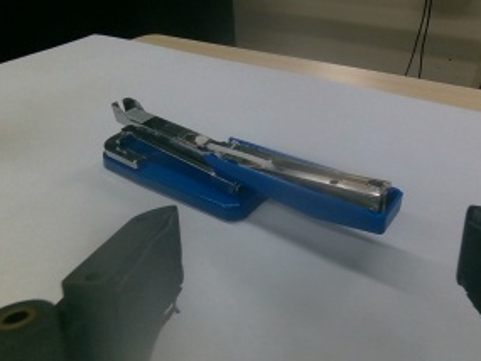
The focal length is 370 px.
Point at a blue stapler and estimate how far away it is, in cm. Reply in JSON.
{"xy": [218, 174], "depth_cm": 22.0}
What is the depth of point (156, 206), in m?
0.23
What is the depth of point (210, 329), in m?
0.16
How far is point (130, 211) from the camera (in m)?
0.23
